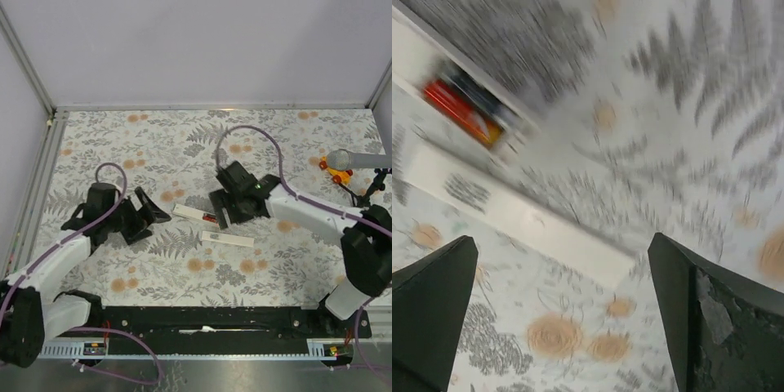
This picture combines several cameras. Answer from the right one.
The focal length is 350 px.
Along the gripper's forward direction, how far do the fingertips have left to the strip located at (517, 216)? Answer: 2.1 inches
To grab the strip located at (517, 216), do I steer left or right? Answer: left
